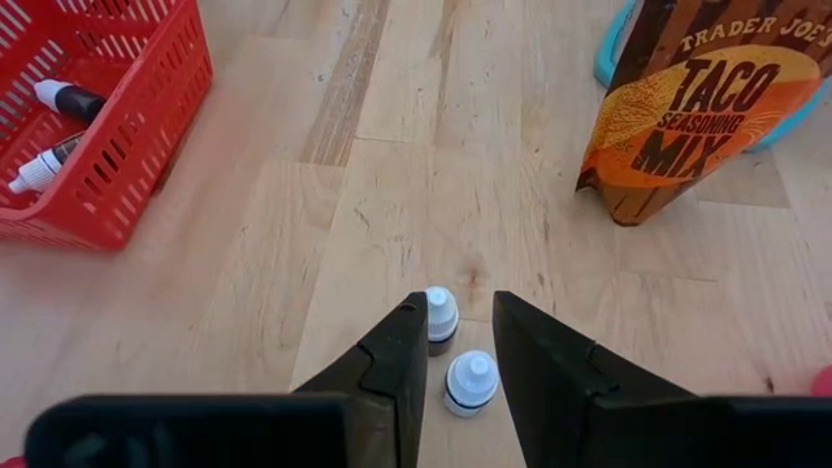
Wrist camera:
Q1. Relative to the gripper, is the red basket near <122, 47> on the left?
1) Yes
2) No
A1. 1

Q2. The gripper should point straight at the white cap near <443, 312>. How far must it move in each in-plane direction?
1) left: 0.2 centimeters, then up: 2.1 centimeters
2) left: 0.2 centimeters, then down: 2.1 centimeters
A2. 2

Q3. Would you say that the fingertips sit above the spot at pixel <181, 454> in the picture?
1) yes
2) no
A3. 1

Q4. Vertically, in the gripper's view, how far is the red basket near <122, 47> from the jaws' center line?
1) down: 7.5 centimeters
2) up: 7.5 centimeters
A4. 2

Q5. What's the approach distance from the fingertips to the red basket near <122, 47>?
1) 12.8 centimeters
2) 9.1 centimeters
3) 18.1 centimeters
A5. 3

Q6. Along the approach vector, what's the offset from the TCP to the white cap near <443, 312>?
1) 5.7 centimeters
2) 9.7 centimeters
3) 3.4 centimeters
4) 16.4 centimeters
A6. 3

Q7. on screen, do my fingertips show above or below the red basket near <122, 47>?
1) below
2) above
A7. 1

